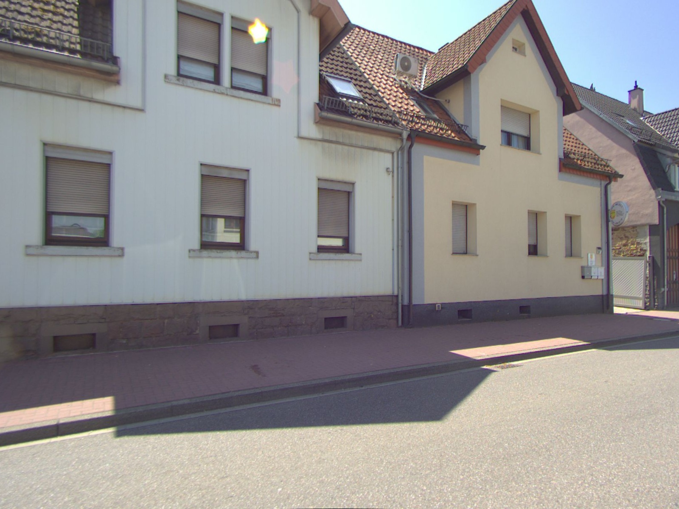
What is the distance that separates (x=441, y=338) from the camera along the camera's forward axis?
8217 millimetres

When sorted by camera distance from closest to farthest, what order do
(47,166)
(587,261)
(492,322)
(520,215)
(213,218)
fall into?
(47,166) → (213,218) → (492,322) → (520,215) → (587,261)

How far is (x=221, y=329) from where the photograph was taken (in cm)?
813

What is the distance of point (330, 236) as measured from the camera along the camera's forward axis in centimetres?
950

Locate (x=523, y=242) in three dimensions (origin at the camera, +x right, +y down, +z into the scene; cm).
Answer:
(541, -34, 1227)

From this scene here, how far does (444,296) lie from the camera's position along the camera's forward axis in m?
10.6

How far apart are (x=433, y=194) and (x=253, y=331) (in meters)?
5.50

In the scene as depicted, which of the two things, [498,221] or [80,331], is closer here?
[80,331]

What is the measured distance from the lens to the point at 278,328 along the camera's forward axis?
8.50 metres

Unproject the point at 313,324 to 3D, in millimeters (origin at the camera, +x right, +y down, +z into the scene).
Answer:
(-545, 1429, 8881)

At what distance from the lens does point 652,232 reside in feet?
54.8

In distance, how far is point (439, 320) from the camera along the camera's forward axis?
10553mm

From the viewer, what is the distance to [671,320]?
11383mm

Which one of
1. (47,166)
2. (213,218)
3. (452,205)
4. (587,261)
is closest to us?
(47,166)

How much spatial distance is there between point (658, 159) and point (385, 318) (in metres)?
15.7

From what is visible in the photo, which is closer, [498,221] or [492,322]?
[492,322]

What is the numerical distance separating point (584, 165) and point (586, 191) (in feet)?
3.01

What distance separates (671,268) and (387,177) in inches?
613

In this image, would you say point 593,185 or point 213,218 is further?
point 593,185

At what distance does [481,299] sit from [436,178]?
3402 mm

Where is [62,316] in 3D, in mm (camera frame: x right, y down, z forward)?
(-4394, 943, 6663)

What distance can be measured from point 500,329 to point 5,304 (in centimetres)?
930

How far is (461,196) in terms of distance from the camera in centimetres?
1104
